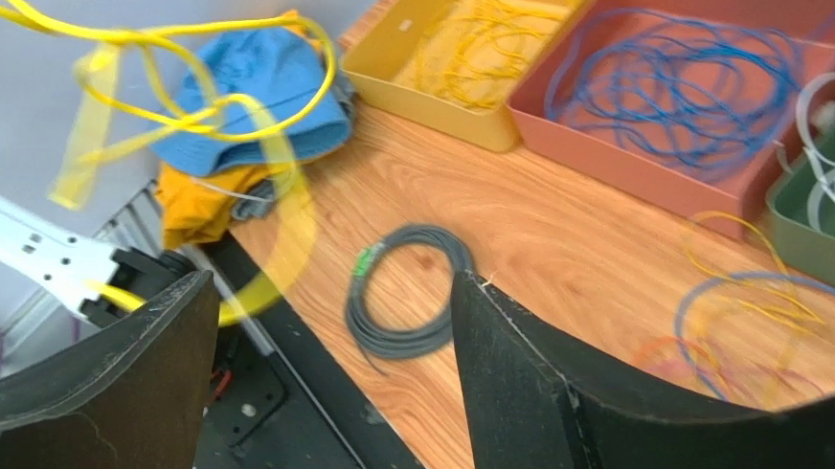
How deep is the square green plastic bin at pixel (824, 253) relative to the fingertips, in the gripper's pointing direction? around 0.131m
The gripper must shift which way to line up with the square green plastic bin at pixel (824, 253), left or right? right
